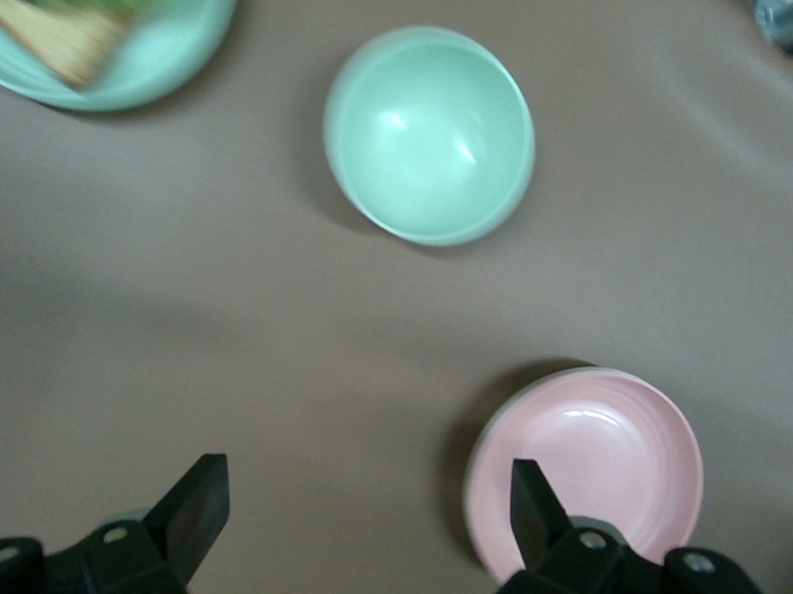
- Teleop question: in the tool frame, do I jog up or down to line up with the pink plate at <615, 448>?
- down
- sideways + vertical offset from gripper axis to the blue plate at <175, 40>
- left: 14.3cm, then up: 22.6cm
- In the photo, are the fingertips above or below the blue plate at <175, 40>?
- below
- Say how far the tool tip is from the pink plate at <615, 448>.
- 30.5cm
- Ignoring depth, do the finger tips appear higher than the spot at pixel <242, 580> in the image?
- yes
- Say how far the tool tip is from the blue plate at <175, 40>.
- 32.3cm
